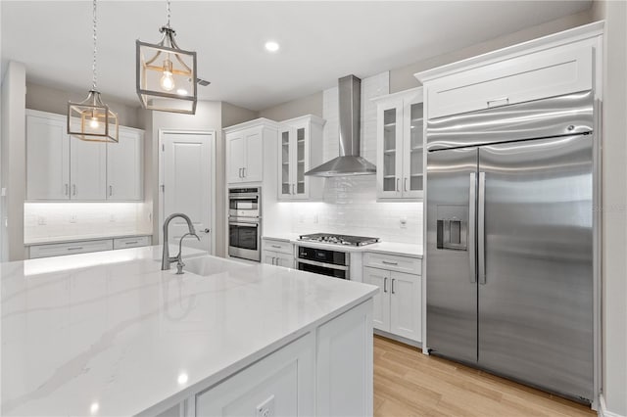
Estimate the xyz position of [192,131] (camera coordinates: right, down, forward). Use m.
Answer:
(-1.81, -1.15, 4.58)

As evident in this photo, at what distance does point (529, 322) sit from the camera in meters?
2.22

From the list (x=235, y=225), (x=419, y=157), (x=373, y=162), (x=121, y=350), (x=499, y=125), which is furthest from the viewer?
(x=235, y=225)

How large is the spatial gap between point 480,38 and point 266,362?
3.33 m

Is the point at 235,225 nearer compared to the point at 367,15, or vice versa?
the point at 367,15

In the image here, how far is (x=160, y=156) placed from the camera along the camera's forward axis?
450 cm

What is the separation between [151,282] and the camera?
165 cm

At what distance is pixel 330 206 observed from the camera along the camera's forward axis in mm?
4152

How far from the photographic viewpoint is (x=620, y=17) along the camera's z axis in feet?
6.04

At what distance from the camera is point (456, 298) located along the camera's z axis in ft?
8.45

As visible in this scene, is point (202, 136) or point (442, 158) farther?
point (202, 136)

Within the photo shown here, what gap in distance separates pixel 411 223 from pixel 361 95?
1.72 m

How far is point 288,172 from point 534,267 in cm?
299

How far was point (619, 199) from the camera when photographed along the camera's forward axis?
6.04 feet

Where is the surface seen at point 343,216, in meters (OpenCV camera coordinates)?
(0.39, 0.11, 4.03)

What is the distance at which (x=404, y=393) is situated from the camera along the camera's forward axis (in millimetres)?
2211

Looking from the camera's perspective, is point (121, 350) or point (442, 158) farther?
point (442, 158)

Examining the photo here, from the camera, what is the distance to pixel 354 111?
376 cm

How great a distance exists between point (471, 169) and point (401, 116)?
102cm

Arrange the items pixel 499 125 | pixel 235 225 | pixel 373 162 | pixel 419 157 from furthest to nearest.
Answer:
1. pixel 235 225
2. pixel 373 162
3. pixel 419 157
4. pixel 499 125

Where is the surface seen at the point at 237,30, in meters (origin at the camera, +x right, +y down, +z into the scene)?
(-0.70, -1.63, 2.80)

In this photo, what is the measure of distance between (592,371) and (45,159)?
576 centimetres

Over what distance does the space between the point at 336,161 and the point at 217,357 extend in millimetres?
2986
